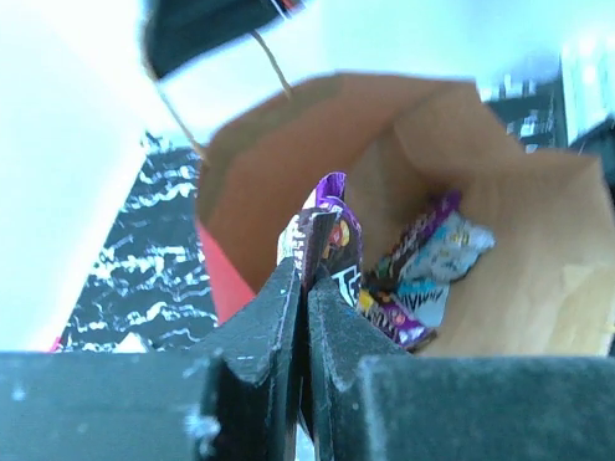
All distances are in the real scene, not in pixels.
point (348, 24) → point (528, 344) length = 45.4 cm.
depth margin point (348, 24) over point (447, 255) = 14.4 cm.
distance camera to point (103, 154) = 87.7 cm.
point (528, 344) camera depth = 38.1 cm.
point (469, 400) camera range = 3.2 cm.
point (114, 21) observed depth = 74.3 cm.
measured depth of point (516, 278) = 41.9 cm.
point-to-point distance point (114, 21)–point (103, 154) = 24.1 cm.
